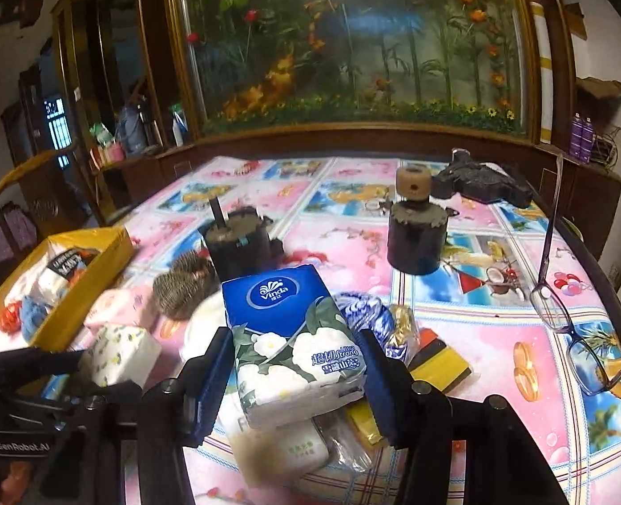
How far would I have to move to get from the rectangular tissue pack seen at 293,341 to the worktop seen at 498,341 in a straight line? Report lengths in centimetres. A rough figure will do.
I get 17 centimetres.

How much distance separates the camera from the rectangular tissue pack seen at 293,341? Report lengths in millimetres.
106 millimetres.

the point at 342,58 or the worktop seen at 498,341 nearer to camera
Pretty sure it's the worktop seen at 498,341.

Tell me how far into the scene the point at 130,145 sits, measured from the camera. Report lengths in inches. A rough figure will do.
55 inches, roughly.

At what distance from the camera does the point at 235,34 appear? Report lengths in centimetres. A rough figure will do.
Its depth is about 107 centimetres.

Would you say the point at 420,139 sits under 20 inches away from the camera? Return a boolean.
False

